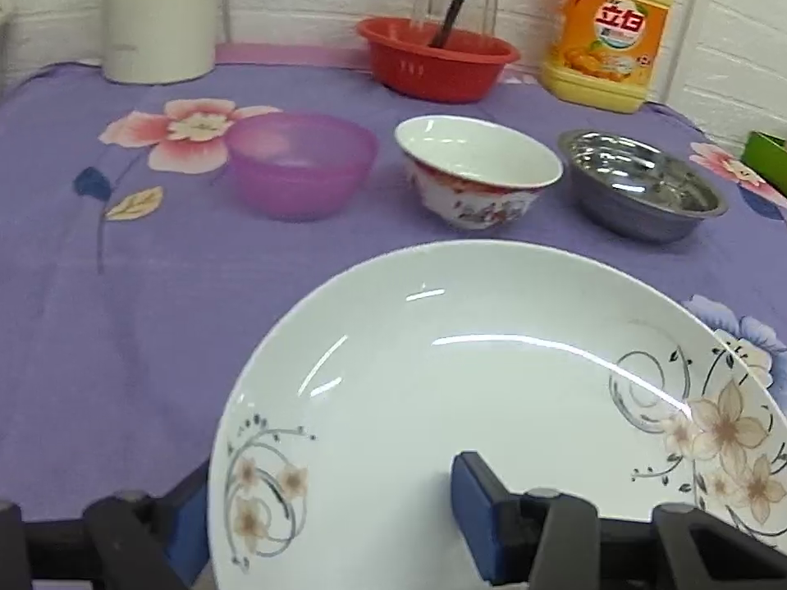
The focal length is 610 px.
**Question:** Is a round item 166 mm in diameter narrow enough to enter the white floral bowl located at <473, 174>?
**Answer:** No.

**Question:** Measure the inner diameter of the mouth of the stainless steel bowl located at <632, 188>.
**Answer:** Roughly 126 mm.

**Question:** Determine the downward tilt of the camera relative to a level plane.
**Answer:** Roughly 36 degrees.

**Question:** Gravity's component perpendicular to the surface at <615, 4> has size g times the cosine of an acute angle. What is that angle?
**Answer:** Roughly 85 degrees.

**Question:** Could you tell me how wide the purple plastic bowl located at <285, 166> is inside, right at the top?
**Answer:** Roughly 88 mm.

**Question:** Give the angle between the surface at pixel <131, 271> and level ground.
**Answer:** Roughly 0 degrees.

